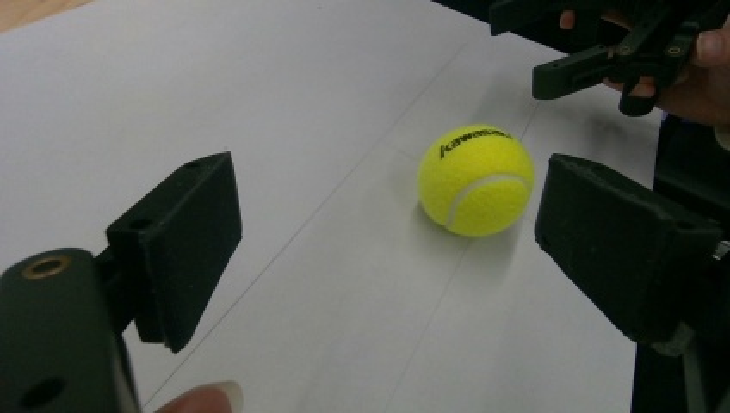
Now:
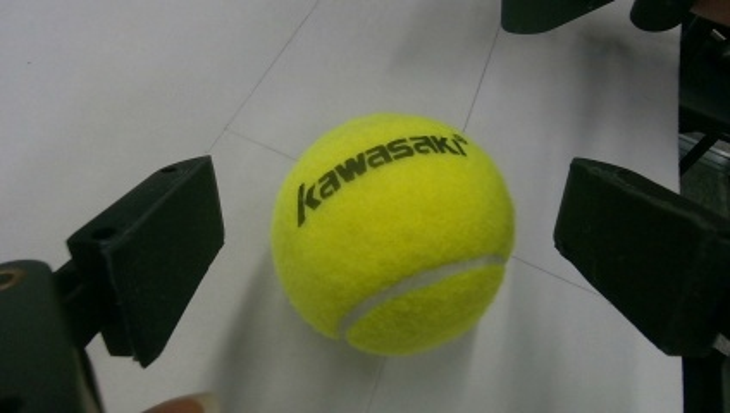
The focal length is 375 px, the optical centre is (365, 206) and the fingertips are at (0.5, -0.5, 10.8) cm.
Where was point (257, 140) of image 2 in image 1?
[395, 147]
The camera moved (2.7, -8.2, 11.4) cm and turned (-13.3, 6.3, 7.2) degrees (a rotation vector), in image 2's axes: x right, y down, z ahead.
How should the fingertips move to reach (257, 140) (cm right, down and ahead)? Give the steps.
In image 1: (395, 147)
Lens distortion: small
With the camera's turn undone = (395, 147) rotated by (13.3, -6.3, -7.2) degrees = (340, 52)
Disparity in y = 52 − 140 = -88 px
Pixels from centre = 52 − 206 = -154 px
Depth = (focal length × move down − pixels from centre × move ahead) / disparity = (375 × (-8.2) − (-154) × 11.4) / (-88) = (-3075 − (-1755.6)) / (-88) = -1319.4 / (-88) = 15.0 cm
Right of the camera = (x − centre x) × depth / focal length = (257 − 365) × 15.0 / 375 = -4.3 cm
Down from the camera = (y − centre y) × depth / focal length = (140 − 206) × 15.0 / 375 = -2.6 cm
Offset = (right, down, depth) − fingertips = (-4.3, -2.6, 15.0) − (0.5, -0.5, 10.8) = (-4.8, -2.1, 4.2) cm
Between the fingers? no
